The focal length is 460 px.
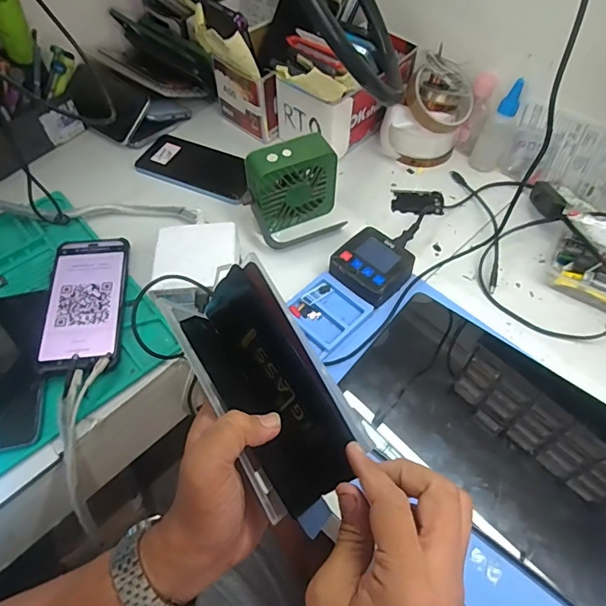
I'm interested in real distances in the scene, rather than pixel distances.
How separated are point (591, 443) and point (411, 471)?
0.518 meters

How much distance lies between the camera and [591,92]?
50.3 centimetres

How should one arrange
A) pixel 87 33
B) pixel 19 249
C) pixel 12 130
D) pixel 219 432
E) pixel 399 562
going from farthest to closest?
pixel 87 33 > pixel 12 130 > pixel 19 249 > pixel 219 432 > pixel 399 562

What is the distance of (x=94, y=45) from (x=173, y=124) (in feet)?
0.565

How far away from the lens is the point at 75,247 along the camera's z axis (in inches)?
20.30

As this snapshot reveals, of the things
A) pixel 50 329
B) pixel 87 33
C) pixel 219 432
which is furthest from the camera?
pixel 87 33

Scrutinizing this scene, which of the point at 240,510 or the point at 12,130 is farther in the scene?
the point at 12,130

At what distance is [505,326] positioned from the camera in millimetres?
482

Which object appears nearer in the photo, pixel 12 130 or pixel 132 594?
pixel 132 594

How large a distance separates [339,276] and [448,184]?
8.99 inches

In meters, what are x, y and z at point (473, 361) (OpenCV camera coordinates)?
(0.271, 0.093, 0.731)

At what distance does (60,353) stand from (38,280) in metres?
0.122

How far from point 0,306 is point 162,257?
1.492 feet

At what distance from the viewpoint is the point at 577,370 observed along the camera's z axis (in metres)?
0.451

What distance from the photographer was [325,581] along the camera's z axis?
0.840 ft

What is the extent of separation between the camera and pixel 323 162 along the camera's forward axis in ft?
1.647

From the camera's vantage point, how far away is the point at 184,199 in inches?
22.35

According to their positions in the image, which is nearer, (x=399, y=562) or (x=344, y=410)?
(x=399, y=562)

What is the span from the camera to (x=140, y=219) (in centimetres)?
56.1

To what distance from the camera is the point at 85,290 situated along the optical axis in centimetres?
48.5

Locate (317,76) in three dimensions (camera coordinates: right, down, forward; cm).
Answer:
(1.5, -24.7, 50.1)

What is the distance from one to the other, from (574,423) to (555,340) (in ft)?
0.862

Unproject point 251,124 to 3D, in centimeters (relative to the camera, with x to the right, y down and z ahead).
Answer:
(-7.0, -24.3, 62.8)
